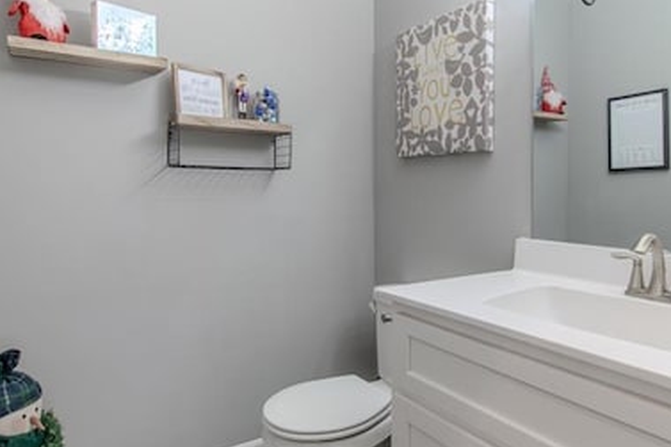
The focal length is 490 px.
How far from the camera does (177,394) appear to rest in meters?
1.93

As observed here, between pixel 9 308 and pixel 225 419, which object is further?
pixel 225 419

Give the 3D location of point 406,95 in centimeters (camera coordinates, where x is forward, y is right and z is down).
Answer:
(200, 30, -53)

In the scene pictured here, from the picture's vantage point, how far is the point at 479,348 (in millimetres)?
1029

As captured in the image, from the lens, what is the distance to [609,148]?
1.33m

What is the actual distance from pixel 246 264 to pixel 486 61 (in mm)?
1197

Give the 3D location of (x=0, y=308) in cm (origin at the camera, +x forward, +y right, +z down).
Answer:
(166, -100, 25)

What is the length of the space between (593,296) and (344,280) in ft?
4.03

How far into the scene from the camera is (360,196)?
229 centimetres

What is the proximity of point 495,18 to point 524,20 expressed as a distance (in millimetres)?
115

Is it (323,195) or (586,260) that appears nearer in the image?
(586,260)

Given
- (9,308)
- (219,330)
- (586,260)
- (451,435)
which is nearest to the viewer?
(451,435)

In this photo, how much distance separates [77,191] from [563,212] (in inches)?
61.9

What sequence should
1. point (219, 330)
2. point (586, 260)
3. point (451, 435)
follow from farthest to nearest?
point (219, 330)
point (586, 260)
point (451, 435)

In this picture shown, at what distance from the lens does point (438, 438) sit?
1161mm

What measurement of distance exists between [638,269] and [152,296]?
158 centimetres

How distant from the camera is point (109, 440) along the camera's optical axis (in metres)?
1.83

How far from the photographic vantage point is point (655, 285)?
1.13 m

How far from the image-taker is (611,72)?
1308mm

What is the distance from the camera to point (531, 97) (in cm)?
152

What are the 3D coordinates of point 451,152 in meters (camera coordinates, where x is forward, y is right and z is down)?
(1.79, 0.44, -0.27)

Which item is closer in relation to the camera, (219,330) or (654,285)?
(654,285)

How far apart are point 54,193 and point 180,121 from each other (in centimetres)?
45
